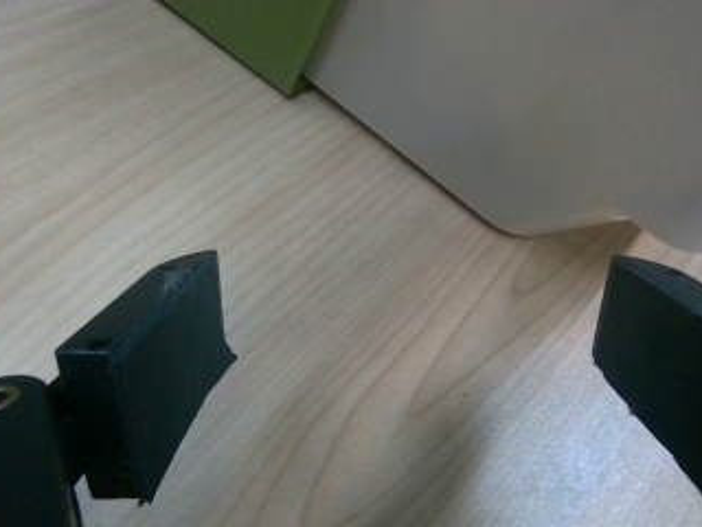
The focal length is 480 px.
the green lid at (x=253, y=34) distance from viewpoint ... 16.9 cm
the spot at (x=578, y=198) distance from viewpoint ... 12.3 cm
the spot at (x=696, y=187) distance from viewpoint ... 9.8 cm
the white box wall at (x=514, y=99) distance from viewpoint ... 11.9 cm
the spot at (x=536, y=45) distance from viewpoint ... 10.5 cm
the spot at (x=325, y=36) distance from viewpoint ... 15.5 cm
